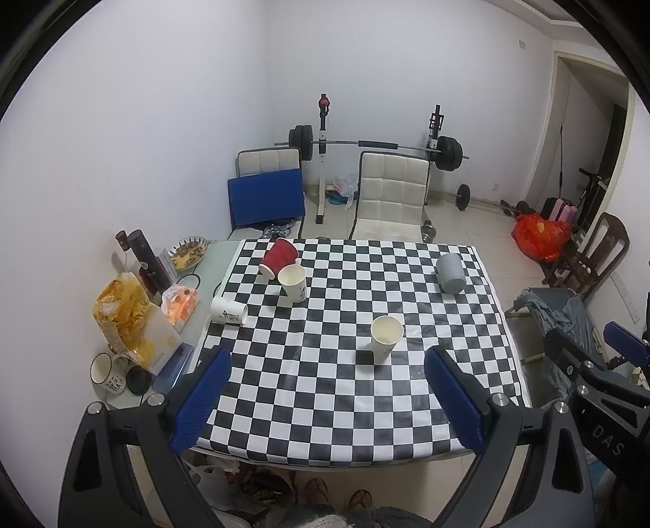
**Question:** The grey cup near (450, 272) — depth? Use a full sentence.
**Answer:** The grey cup near (450, 272) has a depth from the camera of 26.6 inches.

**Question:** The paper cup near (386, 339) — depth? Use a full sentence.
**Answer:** The paper cup near (386, 339) has a depth from the camera of 20.8 inches.

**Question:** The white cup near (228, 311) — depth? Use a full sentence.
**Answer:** The white cup near (228, 311) has a depth from the camera of 23.8 inches.

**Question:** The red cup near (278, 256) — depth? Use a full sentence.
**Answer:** The red cup near (278, 256) has a depth from the camera of 28.8 inches.

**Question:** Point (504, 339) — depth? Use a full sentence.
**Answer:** Point (504, 339) has a depth from the camera of 22.7 inches.

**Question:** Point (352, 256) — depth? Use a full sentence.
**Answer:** Point (352, 256) has a depth from the camera of 32.1 inches.

